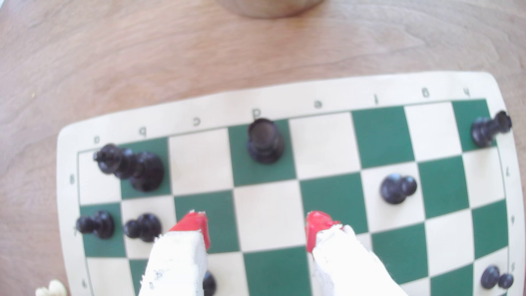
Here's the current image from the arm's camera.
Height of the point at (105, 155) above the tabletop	0.057 m
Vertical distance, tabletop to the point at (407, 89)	0.000 m
